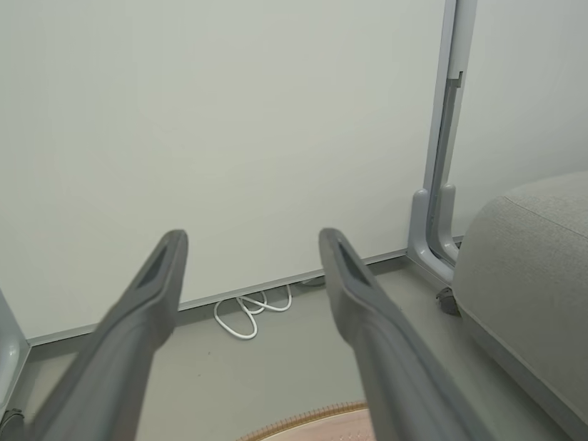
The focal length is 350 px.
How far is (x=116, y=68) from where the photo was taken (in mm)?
540

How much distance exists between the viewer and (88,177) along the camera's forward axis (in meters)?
0.592

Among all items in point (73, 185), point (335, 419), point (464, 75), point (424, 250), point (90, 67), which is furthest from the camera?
point (424, 250)

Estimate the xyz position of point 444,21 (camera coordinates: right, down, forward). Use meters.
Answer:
(0.299, -0.398, 0.704)

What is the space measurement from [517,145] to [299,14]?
2.136 feet

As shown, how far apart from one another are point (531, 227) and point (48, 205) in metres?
0.795

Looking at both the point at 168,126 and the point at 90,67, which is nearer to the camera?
the point at 90,67

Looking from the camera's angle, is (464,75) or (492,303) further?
(464,75)

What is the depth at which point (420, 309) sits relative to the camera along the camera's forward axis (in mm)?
845

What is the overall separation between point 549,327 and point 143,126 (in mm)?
698

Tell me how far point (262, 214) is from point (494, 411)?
1.785 feet

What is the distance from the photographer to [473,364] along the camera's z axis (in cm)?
70.4

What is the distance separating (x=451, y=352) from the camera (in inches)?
28.74

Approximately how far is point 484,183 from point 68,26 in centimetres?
96.3

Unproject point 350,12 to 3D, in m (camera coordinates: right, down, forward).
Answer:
(0.104, -0.380, 0.634)

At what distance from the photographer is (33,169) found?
1.822 ft

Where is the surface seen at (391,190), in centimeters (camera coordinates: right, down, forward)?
(22.7, -7.1, 83.8)

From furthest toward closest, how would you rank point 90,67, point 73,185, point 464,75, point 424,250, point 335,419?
point 424,250 → point 464,75 → point 73,185 → point 90,67 → point 335,419

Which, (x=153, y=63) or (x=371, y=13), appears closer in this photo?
(x=153, y=63)

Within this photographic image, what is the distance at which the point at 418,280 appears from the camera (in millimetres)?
942

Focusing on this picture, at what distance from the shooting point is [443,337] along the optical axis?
2.520ft

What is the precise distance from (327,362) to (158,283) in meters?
0.697

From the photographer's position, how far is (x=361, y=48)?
0.670m
